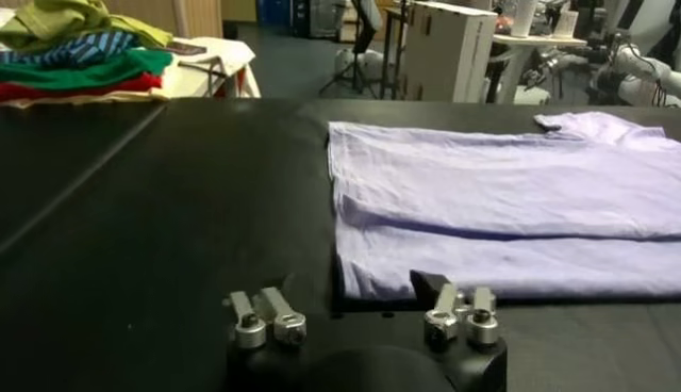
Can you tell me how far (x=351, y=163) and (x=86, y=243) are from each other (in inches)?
10.37

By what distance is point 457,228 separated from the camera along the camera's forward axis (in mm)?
316

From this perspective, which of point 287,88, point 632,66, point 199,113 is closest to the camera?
point 199,113

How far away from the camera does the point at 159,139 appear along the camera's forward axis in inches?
17.74

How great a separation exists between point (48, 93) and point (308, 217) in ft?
1.660

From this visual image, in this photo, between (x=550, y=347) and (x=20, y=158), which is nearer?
(x=550, y=347)

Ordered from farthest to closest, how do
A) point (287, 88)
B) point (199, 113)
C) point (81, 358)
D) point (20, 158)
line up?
point (287, 88), point (199, 113), point (20, 158), point (81, 358)

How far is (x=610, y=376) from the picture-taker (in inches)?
8.07

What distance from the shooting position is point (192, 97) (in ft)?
1.933

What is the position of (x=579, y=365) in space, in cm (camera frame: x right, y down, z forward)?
(14.5, 10.2, 21.0)

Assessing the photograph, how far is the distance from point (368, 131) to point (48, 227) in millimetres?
359

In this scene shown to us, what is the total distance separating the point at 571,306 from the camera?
0.812ft

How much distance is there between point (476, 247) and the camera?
29.4 cm

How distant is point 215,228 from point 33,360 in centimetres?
14.1

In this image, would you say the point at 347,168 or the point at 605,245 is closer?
the point at 605,245

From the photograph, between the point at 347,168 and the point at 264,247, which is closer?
the point at 264,247

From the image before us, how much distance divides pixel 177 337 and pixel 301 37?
6147 mm

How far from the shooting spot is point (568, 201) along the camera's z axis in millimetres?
362

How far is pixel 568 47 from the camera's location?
131.8 cm

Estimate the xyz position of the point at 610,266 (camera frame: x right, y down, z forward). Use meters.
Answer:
(0.218, 0.056, 0.280)

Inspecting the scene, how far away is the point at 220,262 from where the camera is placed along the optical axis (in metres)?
0.269

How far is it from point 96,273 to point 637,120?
31.04 inches

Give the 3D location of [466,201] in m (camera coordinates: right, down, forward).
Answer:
(0.128, 0.004, 0.355)
